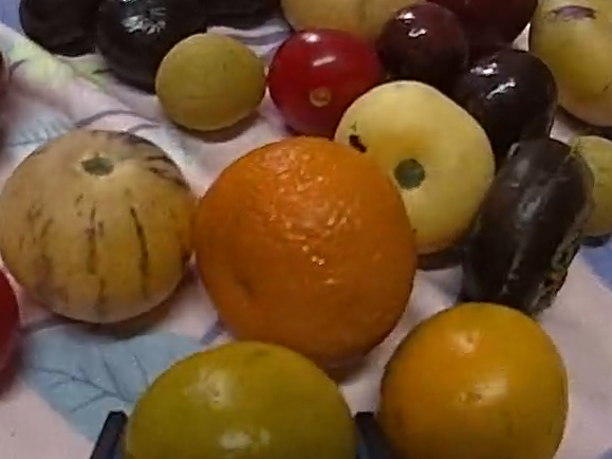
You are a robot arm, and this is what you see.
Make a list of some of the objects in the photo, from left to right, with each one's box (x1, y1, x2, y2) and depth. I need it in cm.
- red tomato: [267, 30, 384, 137], 15.6 cm
- yellow apple: [336, 80, 495, 255], 13.3 cm
- dark purple fruit: [376, 3, 470, 90], 16.0 cm
- dark purple fruit: [448, 49, 558, 163], 14.9 cm
- dark purple fruit: [461, 139, 592, 315], 12.2 cm

